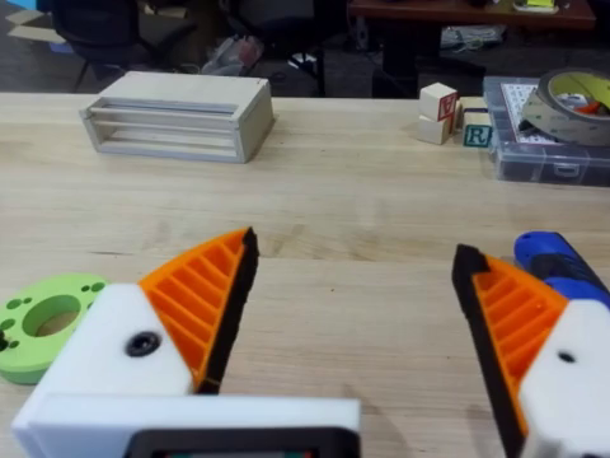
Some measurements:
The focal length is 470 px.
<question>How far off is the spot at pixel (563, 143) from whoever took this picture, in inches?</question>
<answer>17.7 inches</answer>
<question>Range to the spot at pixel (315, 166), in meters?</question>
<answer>0.514 meters</answer>
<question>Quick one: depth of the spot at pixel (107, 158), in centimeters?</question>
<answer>55.3 centimeters</answer>
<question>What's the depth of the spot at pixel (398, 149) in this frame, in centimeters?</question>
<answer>52.8 centimeters</answer>
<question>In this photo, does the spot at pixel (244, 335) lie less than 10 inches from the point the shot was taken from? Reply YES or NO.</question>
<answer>NO</answer>
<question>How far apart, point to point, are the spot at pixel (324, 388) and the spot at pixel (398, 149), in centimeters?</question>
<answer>30.9 centimeters</answer>
